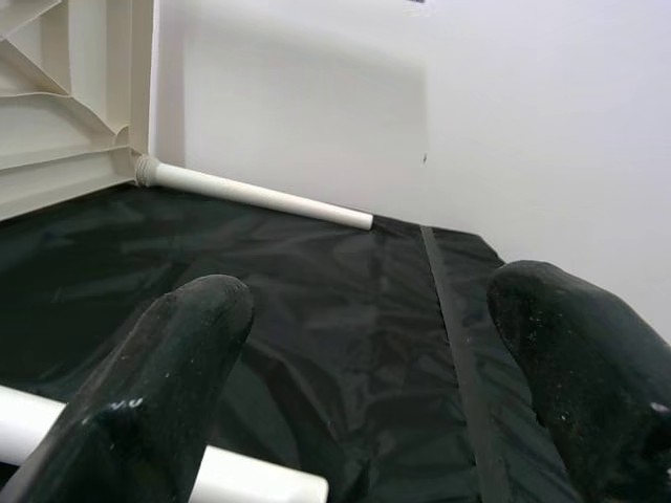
1. From the camera, how far is the spot at [340, 291]?
48.1 centimeters, roughly.
2. What's the camera's distance to the spot at [265, 438]?
It's 25.6 centimeters away.
3. The spot at [574, 330] is less than 4 centimeters from camera, true? Answer yes or no.
No.
4. camera to the spot at [404, 239] distance pls
I'd estimate 70.3 centimeters.
5. What distance separates the spot at [572, 336] from the camera?
It's about 7.1 centimeters away.
